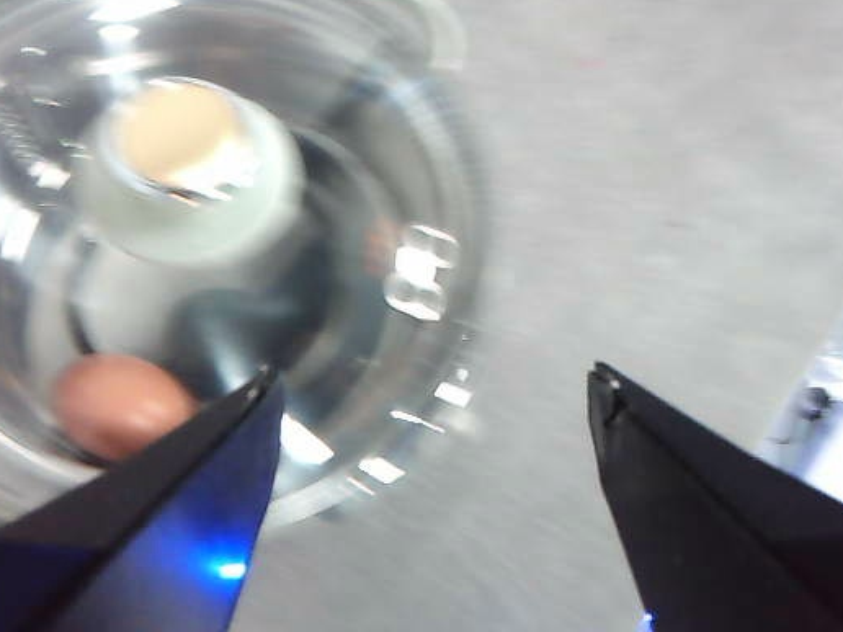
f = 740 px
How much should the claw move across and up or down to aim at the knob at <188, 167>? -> Move the gripper 7.9 cm left and 1.0 cm up.
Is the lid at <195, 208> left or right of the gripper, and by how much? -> 8.0 cm left to line up with the lid at <195, 208>.
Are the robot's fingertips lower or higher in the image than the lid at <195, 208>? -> In the image, the robot's fingertips appear lower than the lid at <195, 208>.
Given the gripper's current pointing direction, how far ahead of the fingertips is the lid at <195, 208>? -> 12.0 cm ahead.
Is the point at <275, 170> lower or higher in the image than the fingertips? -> In the image, the point at <275, 170> appears higher than the fingertips.
